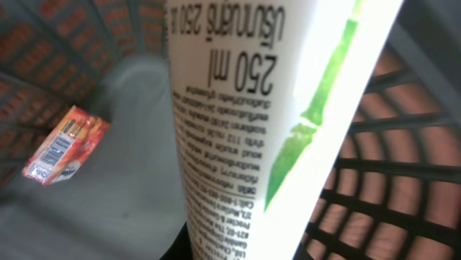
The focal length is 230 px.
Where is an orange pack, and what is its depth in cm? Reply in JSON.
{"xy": [62, 144], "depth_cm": 21.6}
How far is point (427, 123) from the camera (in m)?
0.140
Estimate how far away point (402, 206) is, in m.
0.167
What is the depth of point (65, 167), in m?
0.234
